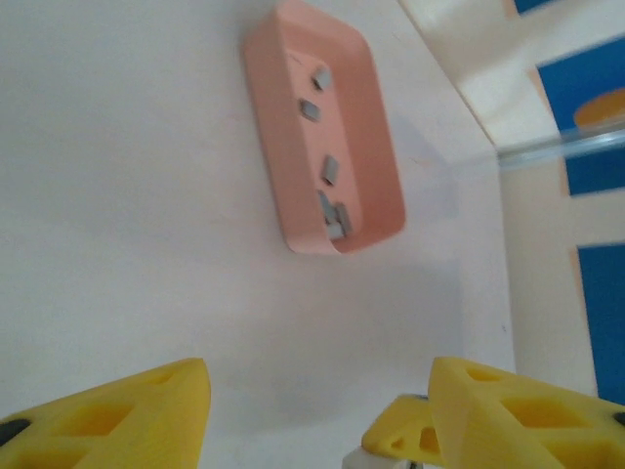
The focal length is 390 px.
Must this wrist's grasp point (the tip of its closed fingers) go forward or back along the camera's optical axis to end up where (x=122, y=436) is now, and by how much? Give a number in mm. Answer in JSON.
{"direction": "back", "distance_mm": 35}

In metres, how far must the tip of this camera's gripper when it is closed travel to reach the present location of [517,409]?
0.04

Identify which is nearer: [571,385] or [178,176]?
[178,176]

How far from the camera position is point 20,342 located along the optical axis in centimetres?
15.3

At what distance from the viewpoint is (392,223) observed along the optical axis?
35.3cm

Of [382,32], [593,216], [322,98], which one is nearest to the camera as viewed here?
[322,98]

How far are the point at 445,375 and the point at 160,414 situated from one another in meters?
0.06

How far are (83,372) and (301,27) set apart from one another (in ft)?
0.88

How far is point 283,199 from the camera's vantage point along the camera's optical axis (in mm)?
272

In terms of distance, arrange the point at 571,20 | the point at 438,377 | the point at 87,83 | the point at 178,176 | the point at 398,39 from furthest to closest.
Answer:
the point at 571,20
the point at 398,39
the point at 178,176
the point at 87,83
the point at 438,377

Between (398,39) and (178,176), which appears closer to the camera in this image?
(178,176)

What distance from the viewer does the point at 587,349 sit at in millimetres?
736

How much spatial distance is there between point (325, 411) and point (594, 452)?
0.26m

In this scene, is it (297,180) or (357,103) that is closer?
(297,180)

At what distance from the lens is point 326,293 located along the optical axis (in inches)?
12.40

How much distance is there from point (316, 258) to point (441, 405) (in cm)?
22.8

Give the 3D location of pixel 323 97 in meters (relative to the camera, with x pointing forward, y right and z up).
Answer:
(0.350, 0.010, 0.125)

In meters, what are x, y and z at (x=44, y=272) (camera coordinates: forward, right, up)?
(0.163, -0.115, -0.016)

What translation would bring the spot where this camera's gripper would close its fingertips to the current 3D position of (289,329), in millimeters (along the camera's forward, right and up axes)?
(181, -18, -34)

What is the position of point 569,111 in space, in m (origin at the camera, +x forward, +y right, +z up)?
(0.776, 0.525, 0.249)

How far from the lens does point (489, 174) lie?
0.82 meters

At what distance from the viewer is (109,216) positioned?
0.617 ft

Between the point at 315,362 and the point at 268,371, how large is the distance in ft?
0.17

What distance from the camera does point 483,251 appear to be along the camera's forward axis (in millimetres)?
691

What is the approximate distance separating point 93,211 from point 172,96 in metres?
0.09

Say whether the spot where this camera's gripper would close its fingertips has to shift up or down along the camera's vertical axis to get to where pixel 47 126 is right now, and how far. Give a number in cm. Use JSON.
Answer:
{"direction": "up", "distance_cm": 8.3}

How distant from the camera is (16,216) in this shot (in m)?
0.16
